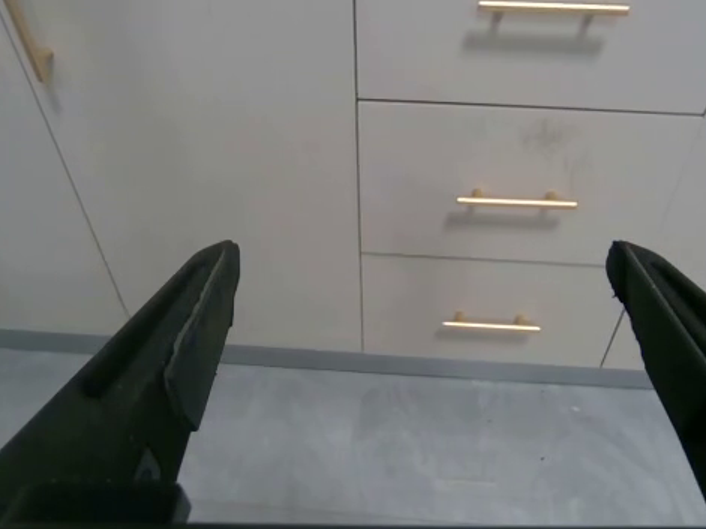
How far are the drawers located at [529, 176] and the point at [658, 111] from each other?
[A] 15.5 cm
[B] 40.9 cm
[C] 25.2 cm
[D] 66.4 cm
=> A
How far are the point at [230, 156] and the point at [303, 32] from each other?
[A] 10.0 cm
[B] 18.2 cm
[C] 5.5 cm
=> B
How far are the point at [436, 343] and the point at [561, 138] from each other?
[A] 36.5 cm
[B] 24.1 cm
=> A
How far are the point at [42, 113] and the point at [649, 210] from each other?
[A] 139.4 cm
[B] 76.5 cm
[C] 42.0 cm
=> B
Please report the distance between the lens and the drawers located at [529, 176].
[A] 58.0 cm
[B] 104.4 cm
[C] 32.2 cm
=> A
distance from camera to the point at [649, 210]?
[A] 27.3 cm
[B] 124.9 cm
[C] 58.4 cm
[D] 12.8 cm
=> C
